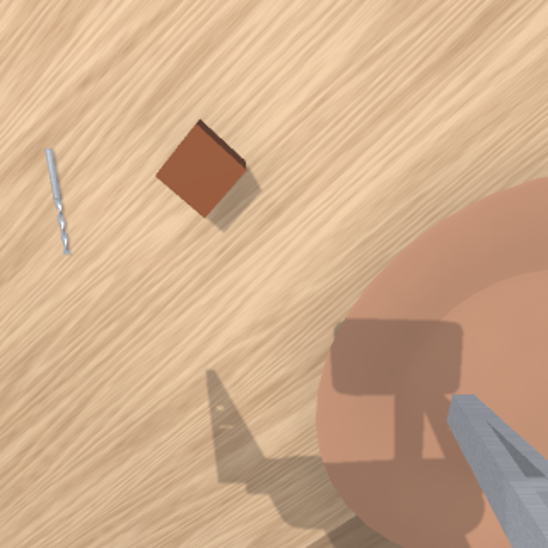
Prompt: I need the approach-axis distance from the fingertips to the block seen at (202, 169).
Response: roughly 14 cm

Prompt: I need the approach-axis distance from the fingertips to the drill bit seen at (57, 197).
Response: roughly 16 cm

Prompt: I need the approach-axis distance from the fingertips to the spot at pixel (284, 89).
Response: roughly 17 cm

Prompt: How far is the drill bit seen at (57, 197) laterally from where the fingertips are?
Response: 8 cm left

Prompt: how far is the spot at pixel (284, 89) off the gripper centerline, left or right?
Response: 3 cm right

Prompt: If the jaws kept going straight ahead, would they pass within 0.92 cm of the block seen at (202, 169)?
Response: no

